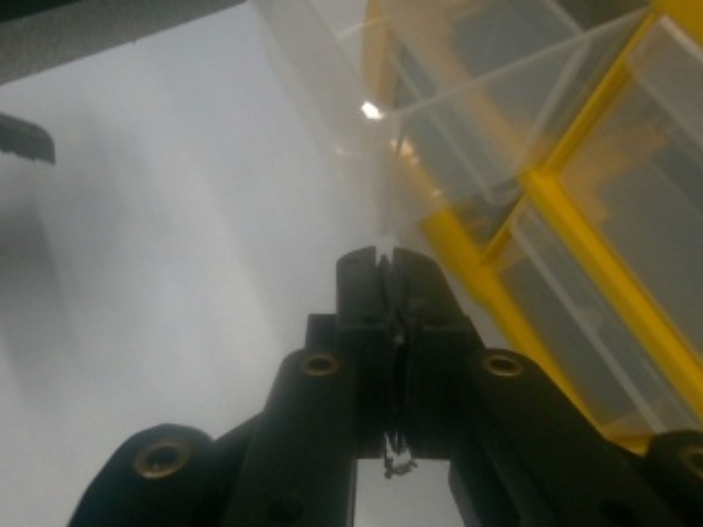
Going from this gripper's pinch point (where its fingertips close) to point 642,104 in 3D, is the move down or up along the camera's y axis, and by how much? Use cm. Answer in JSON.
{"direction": "up", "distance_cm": 5.7}

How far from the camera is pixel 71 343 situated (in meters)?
0.29

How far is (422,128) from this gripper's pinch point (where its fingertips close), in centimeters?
5.1

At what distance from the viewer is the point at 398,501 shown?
265 mm

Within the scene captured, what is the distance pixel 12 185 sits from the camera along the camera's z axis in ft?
1.11

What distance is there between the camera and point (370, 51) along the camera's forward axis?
280mm

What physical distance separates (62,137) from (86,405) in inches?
8.14

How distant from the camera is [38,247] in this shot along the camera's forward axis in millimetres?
321

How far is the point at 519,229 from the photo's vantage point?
0.23 m

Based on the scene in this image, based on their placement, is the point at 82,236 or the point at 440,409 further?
the point at 82,236

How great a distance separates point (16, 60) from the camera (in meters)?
1.09

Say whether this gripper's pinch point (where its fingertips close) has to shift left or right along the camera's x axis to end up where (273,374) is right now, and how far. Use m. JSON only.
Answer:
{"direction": "left", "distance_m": 0.053}

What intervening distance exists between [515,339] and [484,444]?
0.767ft

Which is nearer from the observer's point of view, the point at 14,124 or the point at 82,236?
the point at 14,124

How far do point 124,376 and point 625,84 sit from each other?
292 millimetres

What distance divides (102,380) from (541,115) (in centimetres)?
27.7

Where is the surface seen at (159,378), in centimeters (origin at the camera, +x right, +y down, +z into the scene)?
(-11.8, 7.0, 28.7)

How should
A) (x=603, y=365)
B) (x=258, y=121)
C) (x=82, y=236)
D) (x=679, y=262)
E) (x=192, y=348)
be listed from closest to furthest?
1. (x=679, y=262)
2. (x=603, y=365)
3. (x=192, y=348)
4. (x=82, y=236)
5. (x=258, y=121)

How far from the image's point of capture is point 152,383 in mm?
286

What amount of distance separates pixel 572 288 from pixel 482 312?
9.9 cm

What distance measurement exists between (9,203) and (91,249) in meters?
0.08

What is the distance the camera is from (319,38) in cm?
13.2

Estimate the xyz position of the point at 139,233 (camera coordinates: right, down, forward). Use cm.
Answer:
(-14.8, -2.1, 32.7)

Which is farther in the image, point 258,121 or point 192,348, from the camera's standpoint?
point 258,121

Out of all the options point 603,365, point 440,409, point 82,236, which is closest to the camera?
point 440,409

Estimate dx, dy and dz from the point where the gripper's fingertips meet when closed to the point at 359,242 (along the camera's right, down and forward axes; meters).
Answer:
(0.000, -0.021, 0.215)

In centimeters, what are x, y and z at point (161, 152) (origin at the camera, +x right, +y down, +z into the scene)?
(-14.3, -8.4, 35.4)
